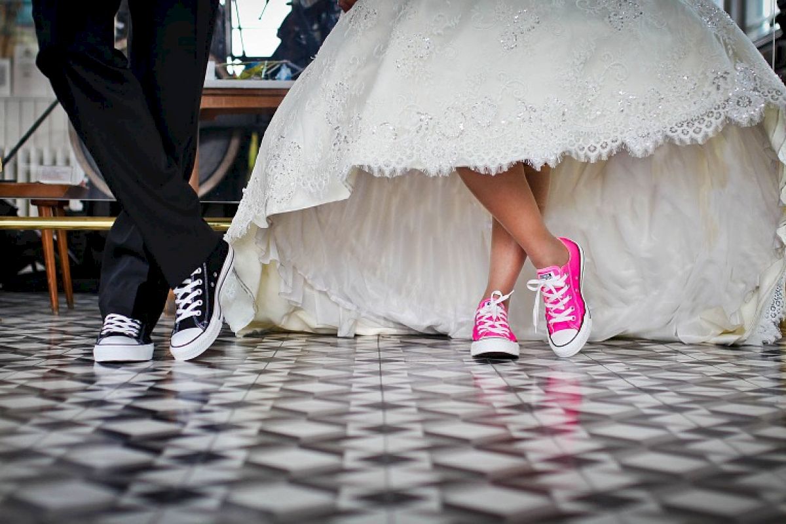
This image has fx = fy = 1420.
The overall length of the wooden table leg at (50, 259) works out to 0.3 m.
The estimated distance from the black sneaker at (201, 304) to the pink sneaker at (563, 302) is 0.7 m.
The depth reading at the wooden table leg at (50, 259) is 4.6 m.
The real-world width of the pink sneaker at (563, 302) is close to 0.1 m.
